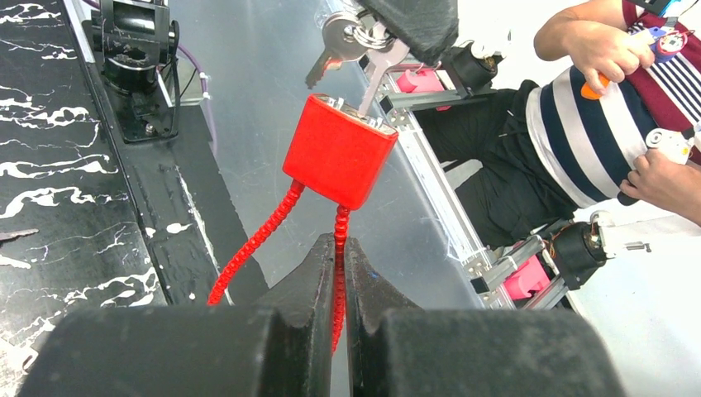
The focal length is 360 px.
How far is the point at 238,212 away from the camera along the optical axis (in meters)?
0.512

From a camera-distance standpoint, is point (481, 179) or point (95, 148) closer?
point (95, 148)

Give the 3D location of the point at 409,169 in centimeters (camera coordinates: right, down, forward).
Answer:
(13.4, -6.6, 73.4)

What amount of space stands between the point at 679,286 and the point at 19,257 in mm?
2289

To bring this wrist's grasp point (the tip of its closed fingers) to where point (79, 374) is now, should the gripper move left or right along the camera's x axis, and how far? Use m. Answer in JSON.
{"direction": "left", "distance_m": 0.020}

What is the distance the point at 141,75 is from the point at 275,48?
11.04 inches

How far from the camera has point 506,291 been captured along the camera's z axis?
2.424 ft

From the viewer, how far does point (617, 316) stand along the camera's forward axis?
1871mm

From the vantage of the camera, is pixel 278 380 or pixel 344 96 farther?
pixel 344 96

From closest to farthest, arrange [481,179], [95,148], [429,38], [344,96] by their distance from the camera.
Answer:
[429,38]
[95,148]
[344,96]
[481,179]

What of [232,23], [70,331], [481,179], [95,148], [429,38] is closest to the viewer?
[70,331]

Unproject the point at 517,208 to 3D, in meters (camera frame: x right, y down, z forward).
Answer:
(0.471, 0.016, 0.969)

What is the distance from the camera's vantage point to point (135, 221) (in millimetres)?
439

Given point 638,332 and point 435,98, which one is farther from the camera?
point 638,332

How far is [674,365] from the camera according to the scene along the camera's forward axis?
172.7 cm

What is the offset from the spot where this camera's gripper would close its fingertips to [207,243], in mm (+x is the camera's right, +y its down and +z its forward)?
(-179, 37, 324)

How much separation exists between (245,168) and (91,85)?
0.749 feet

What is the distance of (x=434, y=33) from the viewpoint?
0.102 meters

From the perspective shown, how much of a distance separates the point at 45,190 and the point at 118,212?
76 millimetres

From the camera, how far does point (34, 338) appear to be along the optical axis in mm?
352

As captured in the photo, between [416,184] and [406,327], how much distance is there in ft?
2.329

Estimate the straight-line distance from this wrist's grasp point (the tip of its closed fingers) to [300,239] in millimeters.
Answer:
404

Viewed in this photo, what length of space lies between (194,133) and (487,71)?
2.375 ft

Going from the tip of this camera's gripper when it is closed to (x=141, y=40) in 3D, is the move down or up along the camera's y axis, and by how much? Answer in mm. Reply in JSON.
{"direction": "up", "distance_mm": 198}

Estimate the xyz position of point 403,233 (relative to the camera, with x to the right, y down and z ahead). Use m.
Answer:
(0.110, 0.058, 0.659)

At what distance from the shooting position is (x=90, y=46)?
49.3cm

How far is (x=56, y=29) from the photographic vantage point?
48.1cm
